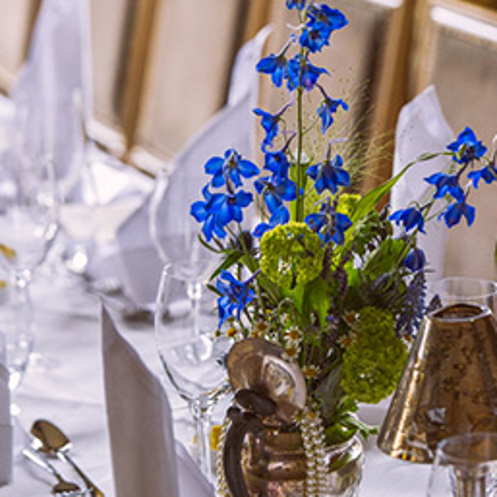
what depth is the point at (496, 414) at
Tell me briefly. 1.77 m from the camera.
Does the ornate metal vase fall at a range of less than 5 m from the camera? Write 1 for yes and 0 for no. 1
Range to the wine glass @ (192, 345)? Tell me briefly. Somewhere near 2.08 m.
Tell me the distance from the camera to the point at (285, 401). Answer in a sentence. Its depth is about 1.84 m.
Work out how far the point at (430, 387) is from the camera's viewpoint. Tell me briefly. Depth: 1.77 m.
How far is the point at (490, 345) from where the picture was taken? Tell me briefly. Roughly 1.77 m from the viewpoint.
